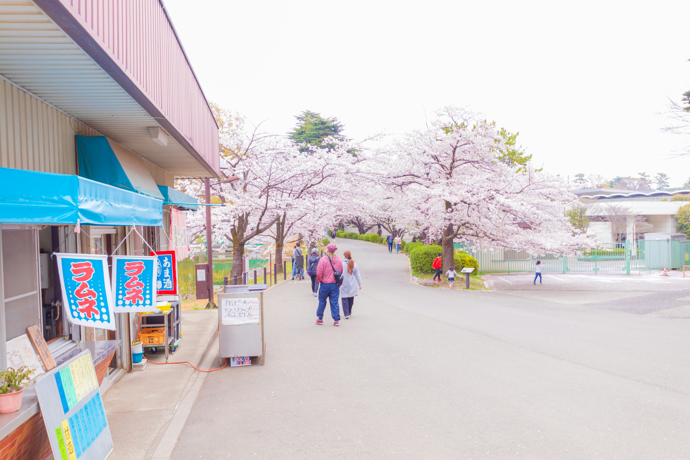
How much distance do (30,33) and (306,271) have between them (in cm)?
2068

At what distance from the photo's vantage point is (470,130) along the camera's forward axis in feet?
63.1

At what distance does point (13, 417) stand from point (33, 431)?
41 cm

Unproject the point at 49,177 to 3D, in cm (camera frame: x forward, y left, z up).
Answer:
(327, 219, 39)

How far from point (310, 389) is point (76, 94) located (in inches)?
175

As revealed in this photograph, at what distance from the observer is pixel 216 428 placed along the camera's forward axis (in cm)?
475

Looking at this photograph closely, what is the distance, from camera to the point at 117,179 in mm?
5852

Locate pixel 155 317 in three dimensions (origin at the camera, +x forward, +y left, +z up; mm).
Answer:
(7277, 3131, -1440)

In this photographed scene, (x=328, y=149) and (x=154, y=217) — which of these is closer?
(x=154, y=217)

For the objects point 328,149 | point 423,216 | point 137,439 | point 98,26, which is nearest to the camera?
point 98,26

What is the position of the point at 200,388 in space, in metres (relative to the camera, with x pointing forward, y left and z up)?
(6.04, 1.98, -2.17)

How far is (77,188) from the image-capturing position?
334 cm

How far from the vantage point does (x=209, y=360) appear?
7.47 metres

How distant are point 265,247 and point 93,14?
27.4m

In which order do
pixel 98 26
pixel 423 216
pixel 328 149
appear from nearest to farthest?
1. pixel 98 26
2. pixel 423 216
3. pixel 328 149

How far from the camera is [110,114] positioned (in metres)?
5.37

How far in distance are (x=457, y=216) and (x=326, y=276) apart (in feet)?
37.8

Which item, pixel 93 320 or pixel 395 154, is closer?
pixel 93 320

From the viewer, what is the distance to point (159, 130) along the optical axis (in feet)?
19.7

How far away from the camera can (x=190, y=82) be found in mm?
7570

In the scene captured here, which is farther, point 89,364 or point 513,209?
point 513,209

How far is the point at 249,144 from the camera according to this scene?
2016 centimetres

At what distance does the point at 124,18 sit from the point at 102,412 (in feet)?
12.3
